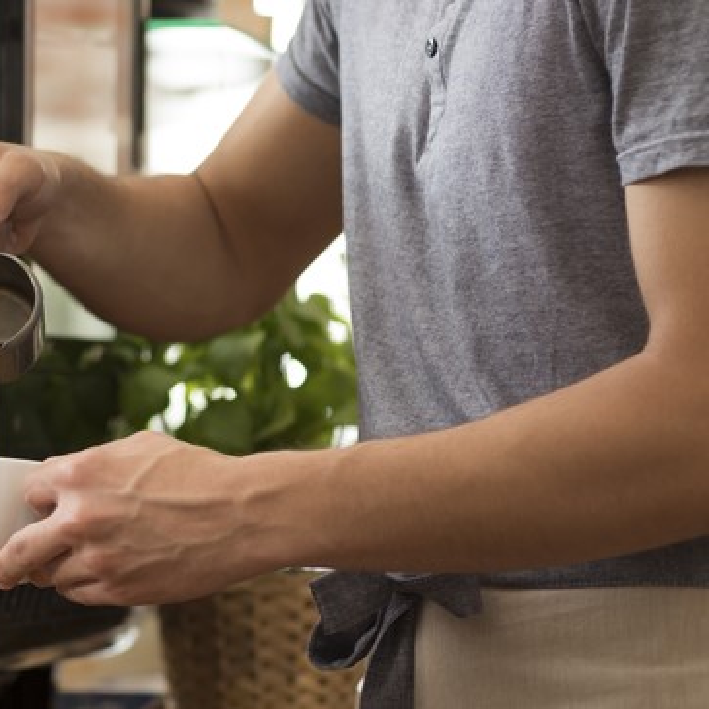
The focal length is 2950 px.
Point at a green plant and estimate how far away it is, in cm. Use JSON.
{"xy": [247, 381], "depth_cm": 233.4}
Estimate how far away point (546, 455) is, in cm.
149.9
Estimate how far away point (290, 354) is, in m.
2.34
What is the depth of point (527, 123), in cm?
161.1
